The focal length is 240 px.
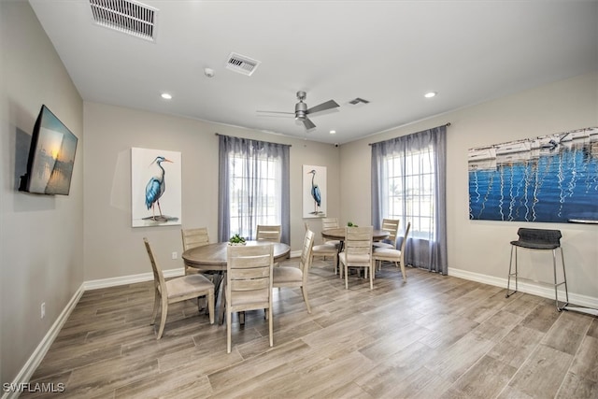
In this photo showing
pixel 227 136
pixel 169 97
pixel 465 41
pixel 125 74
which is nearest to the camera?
pixel 465 41

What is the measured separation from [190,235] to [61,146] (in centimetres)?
176

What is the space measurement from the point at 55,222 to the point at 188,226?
203cm

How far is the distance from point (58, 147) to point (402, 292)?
168 inches

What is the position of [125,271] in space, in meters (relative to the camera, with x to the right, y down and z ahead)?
(-2.82, 1.17, 3.95)

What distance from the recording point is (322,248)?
460 centimetres

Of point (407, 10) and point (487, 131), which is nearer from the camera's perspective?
point (407, 10)

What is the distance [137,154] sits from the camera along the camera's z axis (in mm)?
4016

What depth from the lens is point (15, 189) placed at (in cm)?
173

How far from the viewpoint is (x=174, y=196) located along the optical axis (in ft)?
14.1

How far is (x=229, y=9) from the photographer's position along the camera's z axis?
79.0 inches

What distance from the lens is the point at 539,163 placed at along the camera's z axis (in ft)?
11.0

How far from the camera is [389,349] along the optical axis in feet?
7.22

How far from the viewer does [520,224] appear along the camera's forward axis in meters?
3.54

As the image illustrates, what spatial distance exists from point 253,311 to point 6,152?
261cm

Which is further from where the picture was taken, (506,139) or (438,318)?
(506,139)

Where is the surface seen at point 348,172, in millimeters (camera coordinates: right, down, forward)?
(1279, -706, 6324)

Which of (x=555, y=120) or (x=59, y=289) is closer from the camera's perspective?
(x=59, y=289)

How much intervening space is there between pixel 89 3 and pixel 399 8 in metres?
2.50

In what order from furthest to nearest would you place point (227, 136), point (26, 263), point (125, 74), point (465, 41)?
point (227, 136)
point (125, 74)
point (465, 41)
point (26, 263)

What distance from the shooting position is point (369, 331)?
8.18ft

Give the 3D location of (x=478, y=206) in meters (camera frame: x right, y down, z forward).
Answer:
(2.92, 0.12, 3.94)

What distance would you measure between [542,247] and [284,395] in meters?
3.43
